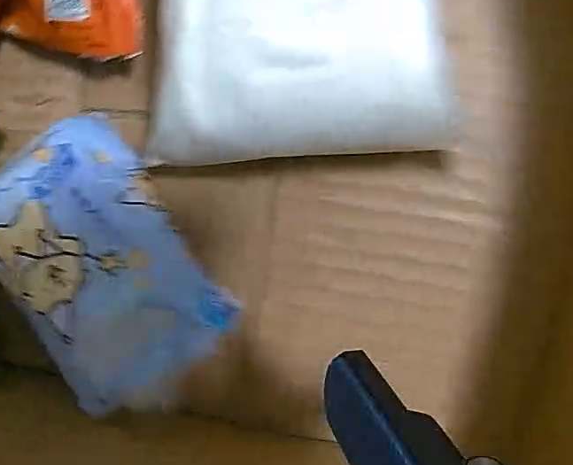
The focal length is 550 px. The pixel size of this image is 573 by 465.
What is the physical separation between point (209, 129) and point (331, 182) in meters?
0.06

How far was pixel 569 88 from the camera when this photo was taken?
0.601 feet

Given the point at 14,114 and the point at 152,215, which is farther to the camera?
the point at 14,114

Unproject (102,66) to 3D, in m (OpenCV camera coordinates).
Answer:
(-0.072, -0.067, 0.203)

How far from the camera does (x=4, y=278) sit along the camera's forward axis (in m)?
0.18

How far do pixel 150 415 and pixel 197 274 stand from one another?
6.8 centimetres

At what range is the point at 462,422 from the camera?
0.20m

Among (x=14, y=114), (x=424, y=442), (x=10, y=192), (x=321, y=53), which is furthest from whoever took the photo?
(x=14, y=114)

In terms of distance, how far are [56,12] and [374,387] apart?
6.30 inches

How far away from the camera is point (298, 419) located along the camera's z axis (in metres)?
0.21

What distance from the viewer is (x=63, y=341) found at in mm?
183

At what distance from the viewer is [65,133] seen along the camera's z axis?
17.8 centimetres

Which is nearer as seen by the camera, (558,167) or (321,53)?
(321,53)

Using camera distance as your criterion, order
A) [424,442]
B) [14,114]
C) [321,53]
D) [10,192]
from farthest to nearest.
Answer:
[14,114] → [10,192] → [321,53] → [424,442]

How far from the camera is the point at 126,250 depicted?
0.18 metres

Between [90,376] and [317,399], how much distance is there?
0.09 meters

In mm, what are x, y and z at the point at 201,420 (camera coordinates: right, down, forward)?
(-32, 77, 213)

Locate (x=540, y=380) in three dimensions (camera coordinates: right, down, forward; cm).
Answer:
(10.2, 5.6, 19.1)

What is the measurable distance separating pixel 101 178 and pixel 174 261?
0.126 ft

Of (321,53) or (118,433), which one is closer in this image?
(321,53)

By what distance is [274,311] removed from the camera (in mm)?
208

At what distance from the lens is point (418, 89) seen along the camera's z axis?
14.7cm
